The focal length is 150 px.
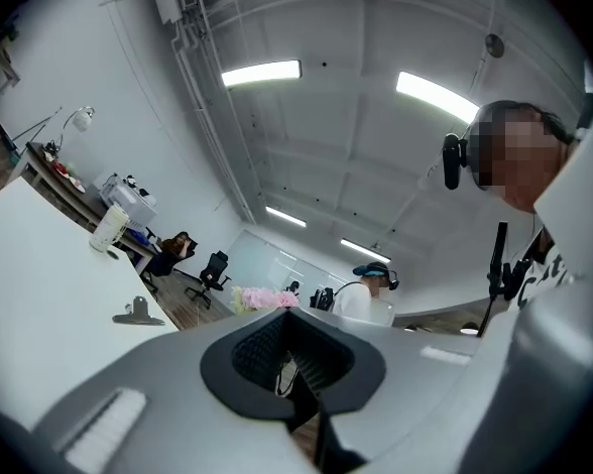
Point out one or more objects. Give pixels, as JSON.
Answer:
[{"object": "flowers", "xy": [267, 299]}]

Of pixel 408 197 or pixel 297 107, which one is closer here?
pixel 297 107

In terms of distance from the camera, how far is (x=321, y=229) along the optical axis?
201.43 inches

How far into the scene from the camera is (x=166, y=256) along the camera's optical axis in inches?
68.79

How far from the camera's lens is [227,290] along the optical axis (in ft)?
13.533

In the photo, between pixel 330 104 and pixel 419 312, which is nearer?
pixel 330 104

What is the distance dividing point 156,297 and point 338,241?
4.942 metres

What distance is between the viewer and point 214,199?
3.737 meters

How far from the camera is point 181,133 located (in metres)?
2.174

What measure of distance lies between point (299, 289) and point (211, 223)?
3.171m

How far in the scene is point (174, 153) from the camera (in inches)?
89.81

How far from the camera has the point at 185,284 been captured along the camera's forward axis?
308.0 centimetres

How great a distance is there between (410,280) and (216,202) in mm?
6003

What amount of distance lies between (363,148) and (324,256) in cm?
334.9

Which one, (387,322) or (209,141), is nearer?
(209,141)

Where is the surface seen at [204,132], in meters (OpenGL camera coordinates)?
(-1.851, 2.116, -2.401)

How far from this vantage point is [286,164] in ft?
11.937

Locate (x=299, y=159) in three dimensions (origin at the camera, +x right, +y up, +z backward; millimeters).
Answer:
(70, 1799, -3314)
